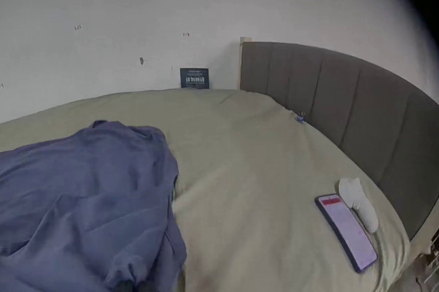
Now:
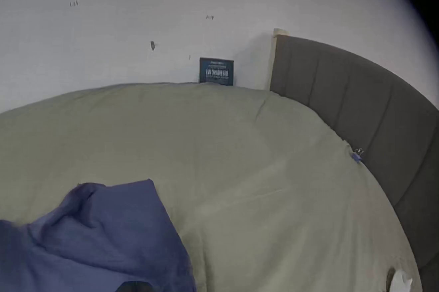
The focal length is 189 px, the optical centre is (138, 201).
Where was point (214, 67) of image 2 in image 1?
[192, 75]
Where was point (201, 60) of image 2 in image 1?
[181, 70]
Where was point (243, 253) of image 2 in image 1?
[195, 160]
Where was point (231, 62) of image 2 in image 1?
[206, 69]
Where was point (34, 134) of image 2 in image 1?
[54, 125]
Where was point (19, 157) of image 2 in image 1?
[46, 136]
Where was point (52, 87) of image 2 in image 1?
[59, 96]
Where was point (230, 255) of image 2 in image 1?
[187, 161]
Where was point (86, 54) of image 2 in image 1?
[88, 69]
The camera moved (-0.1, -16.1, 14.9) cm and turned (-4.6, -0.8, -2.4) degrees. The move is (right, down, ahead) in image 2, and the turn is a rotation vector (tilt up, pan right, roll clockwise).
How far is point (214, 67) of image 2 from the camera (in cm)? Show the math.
In image 1: (192, 75)
Lens distortion: too large to triangulate
Depth: about 70.9 cm
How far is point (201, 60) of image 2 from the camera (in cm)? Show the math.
In image 1: (181, 70)
Lens distortion: too large to triangulate
Depth: about 69.2 cm
